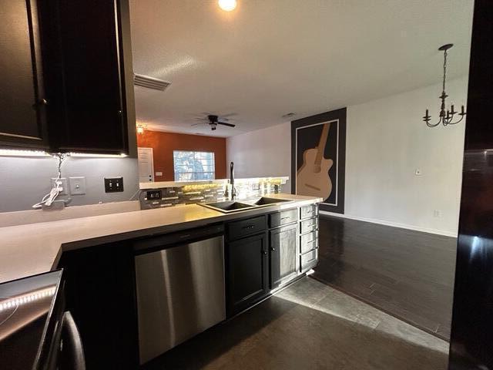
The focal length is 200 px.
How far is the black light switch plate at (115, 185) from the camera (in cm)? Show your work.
Endpoints: (104, 185), (123, 185)
Physical span ≈ 15.7 cm
Apparent span = 123 - 104 = 19 px
Distance from the camera = focal length * physical span / apparent span = 200 * 15.7 / 19 = 165.3 cm
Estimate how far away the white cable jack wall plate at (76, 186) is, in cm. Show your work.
Endpoints: (77, 176), (77, 195)
Physical span ≈ 14.0 cm
Apparent span = 195 - 176 = 19 px
Distance from the camera = focal length * physical span / apparent span = 200 * 14.0 / 19 = 147.4 cm
